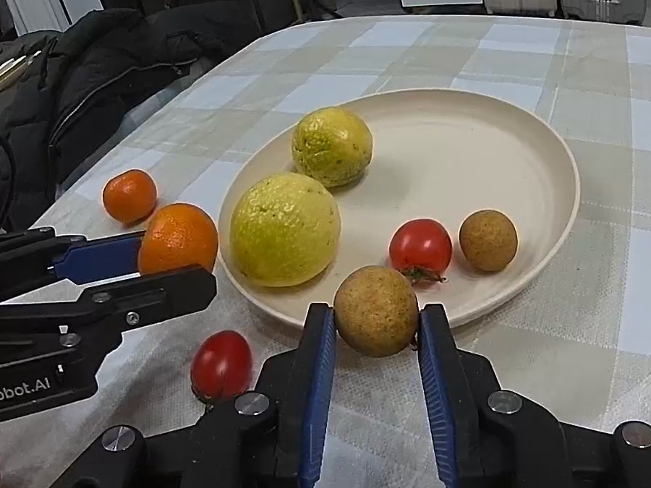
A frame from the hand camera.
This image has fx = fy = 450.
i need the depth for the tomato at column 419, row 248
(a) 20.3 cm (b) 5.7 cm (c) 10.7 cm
a
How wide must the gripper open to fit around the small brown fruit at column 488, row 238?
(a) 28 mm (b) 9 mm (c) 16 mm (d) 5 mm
a
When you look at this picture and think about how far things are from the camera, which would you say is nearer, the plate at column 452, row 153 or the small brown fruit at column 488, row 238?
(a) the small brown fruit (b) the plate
a
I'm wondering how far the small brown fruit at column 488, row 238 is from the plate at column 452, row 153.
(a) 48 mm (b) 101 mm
b
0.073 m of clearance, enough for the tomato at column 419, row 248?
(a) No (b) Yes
b
